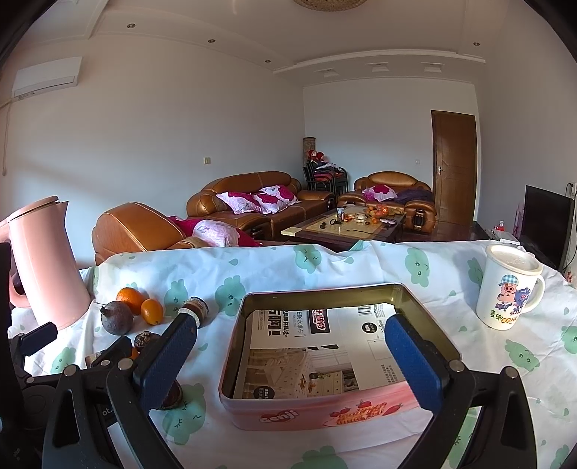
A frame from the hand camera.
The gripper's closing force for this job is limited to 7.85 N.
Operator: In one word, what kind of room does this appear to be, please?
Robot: Lounge
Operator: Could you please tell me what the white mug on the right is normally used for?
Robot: It is normally used for holding drinks such as tea or coffee.
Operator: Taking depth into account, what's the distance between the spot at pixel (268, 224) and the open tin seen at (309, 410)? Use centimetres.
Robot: 228
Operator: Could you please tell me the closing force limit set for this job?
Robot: The limit is 7.85 N.
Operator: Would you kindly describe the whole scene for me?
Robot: A table covered with a white cloth patterned with green shapes holds an open rectangular tin with printed paper inside, a white mug, a pink pitcher and several small round items. Black gripper fingers reach in from the lower edge of the view. Behind the table are brown leather sofas with pink and white cushions, a low table, a wooden door and a dark screen.
